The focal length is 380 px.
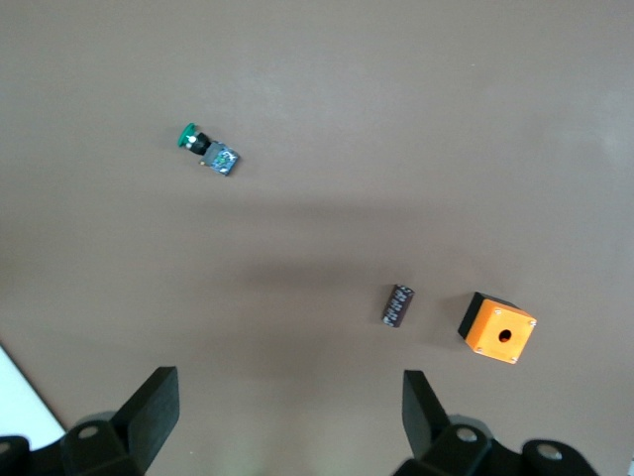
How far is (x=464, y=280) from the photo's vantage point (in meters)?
0.609

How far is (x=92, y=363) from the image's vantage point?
1.980 feet

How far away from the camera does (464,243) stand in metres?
0.595

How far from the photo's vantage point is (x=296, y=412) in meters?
0.647

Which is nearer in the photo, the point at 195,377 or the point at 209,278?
the point at 209,278

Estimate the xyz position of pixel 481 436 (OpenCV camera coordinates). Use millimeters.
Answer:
(44, 53, 103)

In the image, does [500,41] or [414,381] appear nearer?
[414,381]

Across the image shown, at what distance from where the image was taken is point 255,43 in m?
0.511

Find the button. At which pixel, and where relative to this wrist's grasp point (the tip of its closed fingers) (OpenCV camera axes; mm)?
[207,148], offset (-141, -183, 354)

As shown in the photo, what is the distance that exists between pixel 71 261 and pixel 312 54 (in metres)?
0.459

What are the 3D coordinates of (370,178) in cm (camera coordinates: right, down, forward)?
(7.5, -8.9, 56.3)

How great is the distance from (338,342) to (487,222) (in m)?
0.301

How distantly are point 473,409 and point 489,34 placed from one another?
0.599 metres

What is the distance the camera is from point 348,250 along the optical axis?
0.586m

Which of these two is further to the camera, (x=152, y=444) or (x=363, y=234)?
(x=363, y=234)

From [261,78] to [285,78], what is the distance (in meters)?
0.034

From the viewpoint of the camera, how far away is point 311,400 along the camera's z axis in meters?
0.643

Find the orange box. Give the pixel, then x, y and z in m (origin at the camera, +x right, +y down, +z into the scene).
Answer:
(497, 329), at (0.265, 0.134, 0.567)

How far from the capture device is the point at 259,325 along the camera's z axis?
0.606 meters
